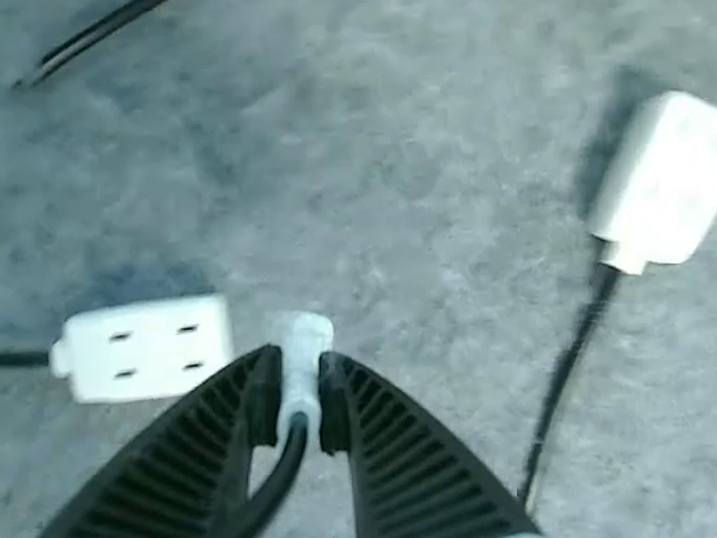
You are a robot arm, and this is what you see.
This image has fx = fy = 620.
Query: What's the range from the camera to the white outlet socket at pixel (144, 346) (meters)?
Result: 0.20 m
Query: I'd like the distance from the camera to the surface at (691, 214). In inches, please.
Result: 8 in
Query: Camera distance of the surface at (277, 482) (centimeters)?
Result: 10 cm
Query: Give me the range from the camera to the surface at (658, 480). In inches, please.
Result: 9 in
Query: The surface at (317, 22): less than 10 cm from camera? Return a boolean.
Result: false
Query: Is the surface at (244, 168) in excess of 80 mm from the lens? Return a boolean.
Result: true
